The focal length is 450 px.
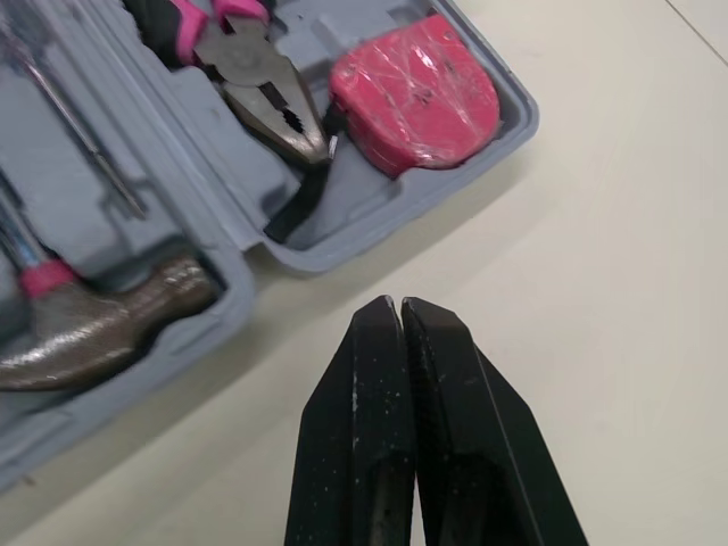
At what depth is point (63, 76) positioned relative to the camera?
0.14 m

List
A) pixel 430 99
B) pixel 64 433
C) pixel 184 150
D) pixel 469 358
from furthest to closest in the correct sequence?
pixel 430 99 → pixel 184 150 → pixel 64 433 → pixel 469 358

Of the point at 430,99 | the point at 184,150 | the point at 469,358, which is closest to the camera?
the point at 469,358

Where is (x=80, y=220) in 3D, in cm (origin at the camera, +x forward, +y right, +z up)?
(13.1, -8.4, 1.6)

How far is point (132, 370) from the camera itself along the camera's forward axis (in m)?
0.12

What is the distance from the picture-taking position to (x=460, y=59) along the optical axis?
0.17 metres

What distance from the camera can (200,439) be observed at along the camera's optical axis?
13.1cm

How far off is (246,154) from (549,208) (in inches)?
4.73

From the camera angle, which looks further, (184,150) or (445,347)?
(184,150)

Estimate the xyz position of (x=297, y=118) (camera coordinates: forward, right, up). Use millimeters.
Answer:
(154, -24, 54)

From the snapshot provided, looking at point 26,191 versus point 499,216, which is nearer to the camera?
point 26,191

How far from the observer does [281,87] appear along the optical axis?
0.16 m

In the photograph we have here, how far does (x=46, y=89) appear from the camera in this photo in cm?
14.0

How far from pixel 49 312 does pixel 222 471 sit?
0.216 ft

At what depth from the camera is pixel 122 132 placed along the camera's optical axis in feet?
0.45

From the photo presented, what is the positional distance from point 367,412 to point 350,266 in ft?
0.31

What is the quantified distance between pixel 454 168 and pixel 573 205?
0.196 feet

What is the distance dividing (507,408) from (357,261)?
0.313ft

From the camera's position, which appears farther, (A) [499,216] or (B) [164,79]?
(A) [499,216]

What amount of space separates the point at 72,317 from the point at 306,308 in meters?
0.07

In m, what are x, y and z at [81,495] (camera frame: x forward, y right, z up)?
(0.120, -0.077, -0.060)

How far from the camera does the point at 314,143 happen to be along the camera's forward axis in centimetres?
15.3

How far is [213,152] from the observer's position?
5.65 inches
